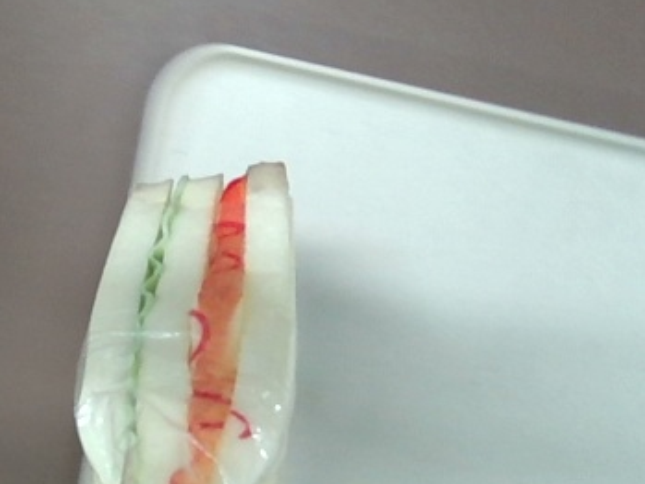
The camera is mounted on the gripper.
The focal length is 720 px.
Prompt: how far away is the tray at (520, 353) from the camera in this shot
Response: Its depth is about 0.370m.

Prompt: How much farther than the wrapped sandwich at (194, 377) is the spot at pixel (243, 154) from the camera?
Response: 0.203m behind.

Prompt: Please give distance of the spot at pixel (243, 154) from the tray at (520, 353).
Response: Somewhere around 0.169m.

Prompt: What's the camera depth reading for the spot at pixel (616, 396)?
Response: The camera is 0.375m from the spot at pixel (616, 396).

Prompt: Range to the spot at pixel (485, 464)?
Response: 0.376m or so.

